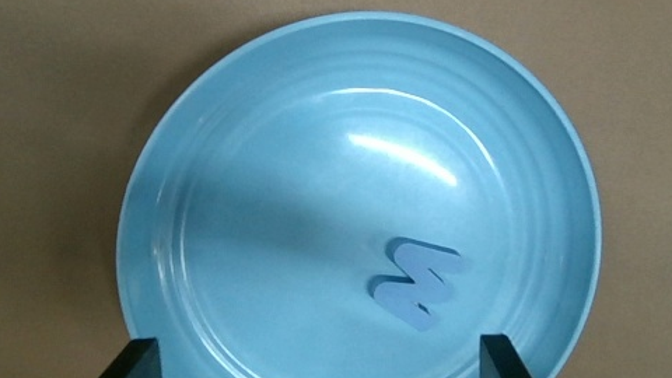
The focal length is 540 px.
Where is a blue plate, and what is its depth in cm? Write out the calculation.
Position in the image: (364, 196)
Endpoints: (118, 245), (599, 245)
Size in the image = 599 - 118 = 481 px
True size ~ 19.2 cm
Distance = focal length * true size / size in the image = 540 * 19.2 / 481 = 21.6 cm
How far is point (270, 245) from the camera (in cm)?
23.0
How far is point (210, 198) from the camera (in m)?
0.22
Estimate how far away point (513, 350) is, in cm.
13.6
